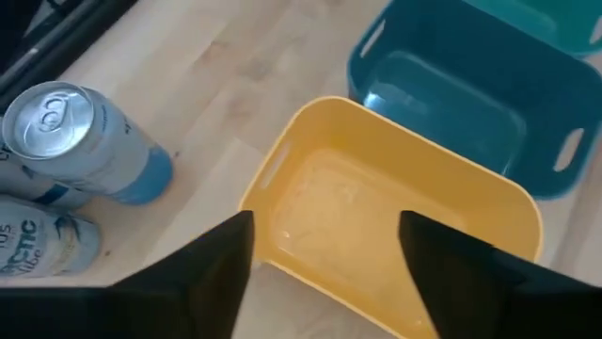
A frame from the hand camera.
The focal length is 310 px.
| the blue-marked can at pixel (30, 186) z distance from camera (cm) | 22.9 |
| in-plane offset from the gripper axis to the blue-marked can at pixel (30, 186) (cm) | left 21.8, down 3.3 |
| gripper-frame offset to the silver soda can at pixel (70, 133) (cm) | left 15.5, up 1.4, forward 8.7 |
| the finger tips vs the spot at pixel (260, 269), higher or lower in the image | higher |
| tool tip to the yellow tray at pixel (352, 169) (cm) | 20.6 |
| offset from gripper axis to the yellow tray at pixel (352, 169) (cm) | right 3.9, down 4.8 |
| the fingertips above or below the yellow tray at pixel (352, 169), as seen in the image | below |
